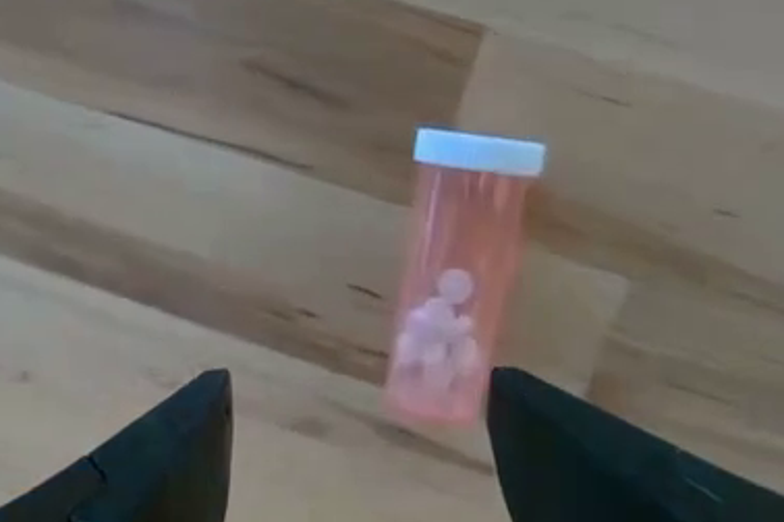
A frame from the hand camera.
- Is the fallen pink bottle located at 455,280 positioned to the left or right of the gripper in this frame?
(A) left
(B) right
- B
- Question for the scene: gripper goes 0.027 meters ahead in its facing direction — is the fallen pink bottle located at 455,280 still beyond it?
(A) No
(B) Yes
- B
